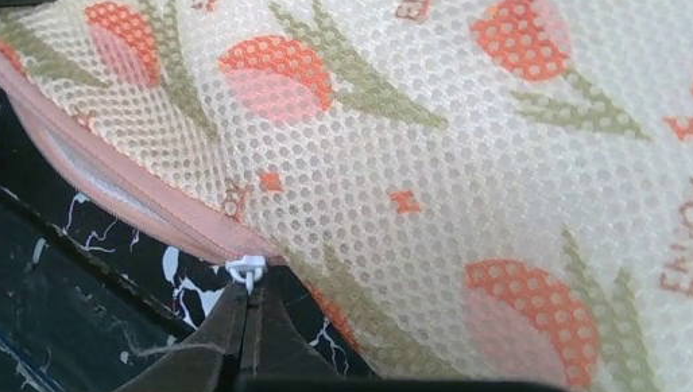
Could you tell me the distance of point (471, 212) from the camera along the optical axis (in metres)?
0.12

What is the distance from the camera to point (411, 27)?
13.5 centimetres

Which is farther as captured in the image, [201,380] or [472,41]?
[472,41]

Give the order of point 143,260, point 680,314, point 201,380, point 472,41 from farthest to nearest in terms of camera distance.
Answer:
point 143,260, point 472,41, point 680,314, point 201,380

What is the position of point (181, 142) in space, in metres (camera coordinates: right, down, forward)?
(-0.042, -0.013, 0.144)

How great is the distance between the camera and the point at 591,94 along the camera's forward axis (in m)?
0.12

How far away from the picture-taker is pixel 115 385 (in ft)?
0.84

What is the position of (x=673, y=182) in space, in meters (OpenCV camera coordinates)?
(0.061, -0.002, 0.116)

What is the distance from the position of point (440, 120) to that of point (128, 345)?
0.19 meters

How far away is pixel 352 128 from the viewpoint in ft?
0.43

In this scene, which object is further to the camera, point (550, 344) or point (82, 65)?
point (82, 65)

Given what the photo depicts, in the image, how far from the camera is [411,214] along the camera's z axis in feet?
0.41

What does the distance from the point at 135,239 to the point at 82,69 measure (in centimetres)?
11.2

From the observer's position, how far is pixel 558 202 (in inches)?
4.68

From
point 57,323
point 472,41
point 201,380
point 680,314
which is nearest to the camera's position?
point 201,380

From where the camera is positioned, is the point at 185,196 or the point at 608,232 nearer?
the point at 608,232

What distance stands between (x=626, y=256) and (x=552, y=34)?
0.159ft

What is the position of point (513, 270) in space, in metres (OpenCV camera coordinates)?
(0.032, 0.015, 0.118)

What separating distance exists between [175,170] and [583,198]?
9.1cm

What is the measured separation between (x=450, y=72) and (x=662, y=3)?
1.70 inches

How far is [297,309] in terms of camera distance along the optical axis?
8.49 inches

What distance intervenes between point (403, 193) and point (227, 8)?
66mm

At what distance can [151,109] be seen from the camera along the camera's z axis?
148 mm
